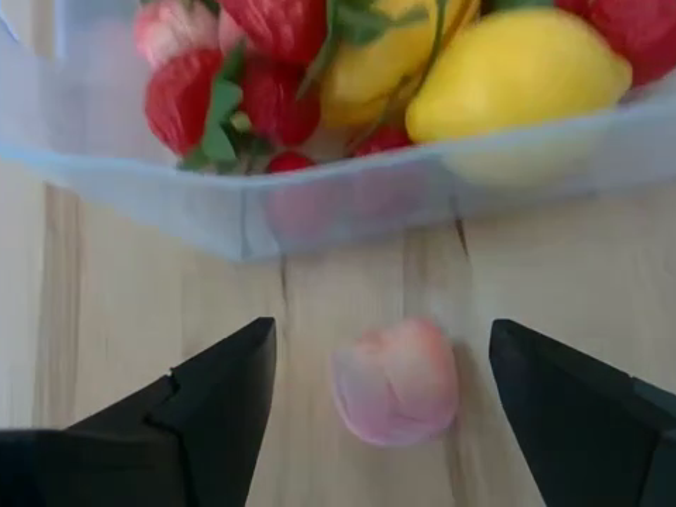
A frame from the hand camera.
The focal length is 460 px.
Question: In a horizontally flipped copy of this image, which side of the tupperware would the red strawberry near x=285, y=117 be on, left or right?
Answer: left

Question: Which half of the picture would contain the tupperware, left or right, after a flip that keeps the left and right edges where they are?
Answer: left

